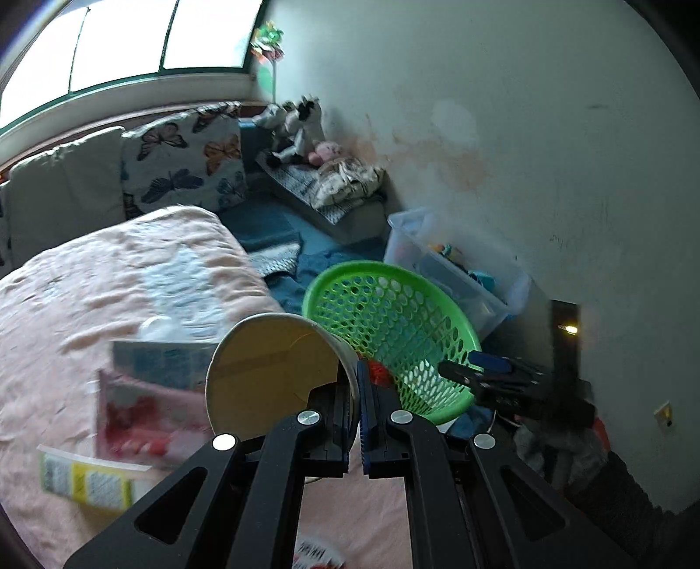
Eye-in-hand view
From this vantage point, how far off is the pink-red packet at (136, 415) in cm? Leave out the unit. 14
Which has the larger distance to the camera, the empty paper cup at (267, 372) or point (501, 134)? point (501, 134)
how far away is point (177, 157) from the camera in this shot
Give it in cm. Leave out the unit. 79
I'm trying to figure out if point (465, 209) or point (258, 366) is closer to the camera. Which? point (258, 366)
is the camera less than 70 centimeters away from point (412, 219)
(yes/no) No
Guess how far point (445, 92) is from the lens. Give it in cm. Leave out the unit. 71
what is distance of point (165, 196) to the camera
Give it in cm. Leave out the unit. 82
